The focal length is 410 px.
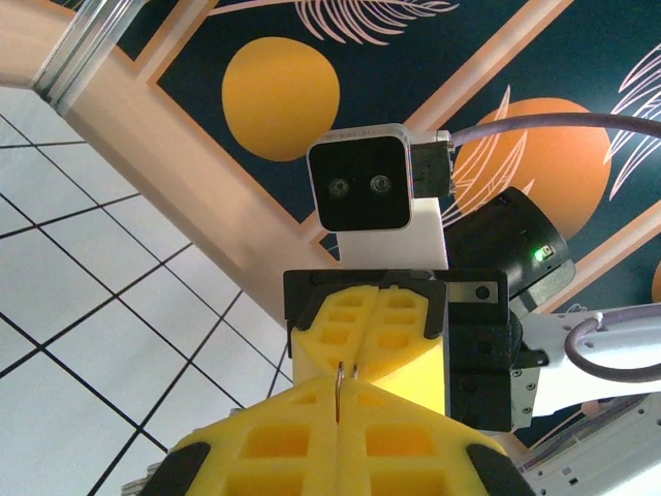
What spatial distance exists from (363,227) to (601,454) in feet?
2.141

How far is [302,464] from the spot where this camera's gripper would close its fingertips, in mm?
35

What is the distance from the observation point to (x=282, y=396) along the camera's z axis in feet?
0.265

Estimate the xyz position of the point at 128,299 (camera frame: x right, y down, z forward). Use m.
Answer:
(-0.208, 0.051, 0.422)

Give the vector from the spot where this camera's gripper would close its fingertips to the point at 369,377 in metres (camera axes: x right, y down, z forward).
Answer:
(0.010, 0.001, 0.019)

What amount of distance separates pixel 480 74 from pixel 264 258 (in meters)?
0.431

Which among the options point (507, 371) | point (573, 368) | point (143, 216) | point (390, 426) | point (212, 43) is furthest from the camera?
point (212, 43)

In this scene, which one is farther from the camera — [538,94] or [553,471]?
[553,471]

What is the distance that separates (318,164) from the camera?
0.173 metres

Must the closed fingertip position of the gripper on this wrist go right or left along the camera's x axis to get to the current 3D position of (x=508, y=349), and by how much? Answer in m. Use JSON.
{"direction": "right", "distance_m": 0.075}

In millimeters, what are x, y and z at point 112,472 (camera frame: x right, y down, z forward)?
(-156, 160, 291)

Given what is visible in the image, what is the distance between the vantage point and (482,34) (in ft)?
1.837

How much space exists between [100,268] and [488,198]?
0.533 meters

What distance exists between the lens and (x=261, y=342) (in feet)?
1.812

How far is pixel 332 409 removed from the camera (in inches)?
2.94

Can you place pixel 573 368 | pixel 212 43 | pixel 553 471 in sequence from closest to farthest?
1. pixel 573 368
2. pixel 212 43
3. pixel 553 471

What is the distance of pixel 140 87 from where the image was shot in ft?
2.040

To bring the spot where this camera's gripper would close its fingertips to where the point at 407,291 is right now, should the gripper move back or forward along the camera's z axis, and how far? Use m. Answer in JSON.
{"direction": "forward", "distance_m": 0.061}

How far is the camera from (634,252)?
2.072 feet

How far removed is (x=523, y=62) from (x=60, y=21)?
0.638 m

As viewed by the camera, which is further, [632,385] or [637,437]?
[637,437]

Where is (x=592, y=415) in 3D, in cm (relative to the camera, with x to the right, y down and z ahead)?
(45.1, 28.3, 69.1)

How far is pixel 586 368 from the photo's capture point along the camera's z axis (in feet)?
0.886

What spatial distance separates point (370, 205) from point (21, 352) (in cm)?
29.3

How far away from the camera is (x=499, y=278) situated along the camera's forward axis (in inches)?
7.02

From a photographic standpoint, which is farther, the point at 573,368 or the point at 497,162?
the point at 497,162
